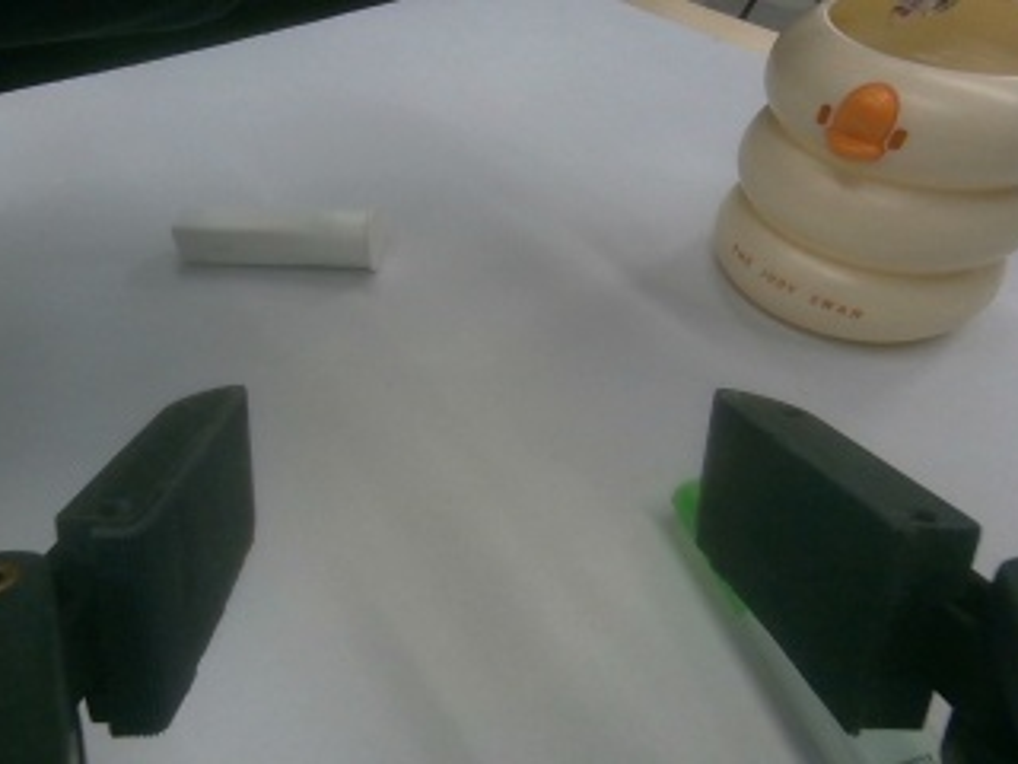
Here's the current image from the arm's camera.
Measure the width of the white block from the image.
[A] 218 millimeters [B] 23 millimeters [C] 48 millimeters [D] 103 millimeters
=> [B] 23 millimeters
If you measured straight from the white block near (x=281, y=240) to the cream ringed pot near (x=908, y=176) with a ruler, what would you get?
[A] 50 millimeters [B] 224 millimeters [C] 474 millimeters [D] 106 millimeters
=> [B] 224 millimeters
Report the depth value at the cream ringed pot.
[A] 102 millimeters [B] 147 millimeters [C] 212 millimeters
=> [C] 212 millimeters
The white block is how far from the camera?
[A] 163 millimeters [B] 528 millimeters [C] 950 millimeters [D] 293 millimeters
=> [D] 293 millimeters
